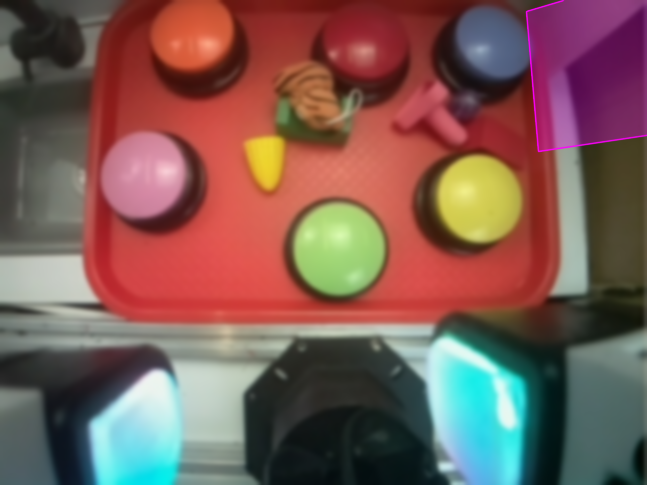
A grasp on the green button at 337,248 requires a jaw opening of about 0.081 m.
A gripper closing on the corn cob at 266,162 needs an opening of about 0.028 m.
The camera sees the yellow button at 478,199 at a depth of 0.254 m.
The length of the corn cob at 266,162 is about 0.042 m.
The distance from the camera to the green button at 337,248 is 0.254 m.
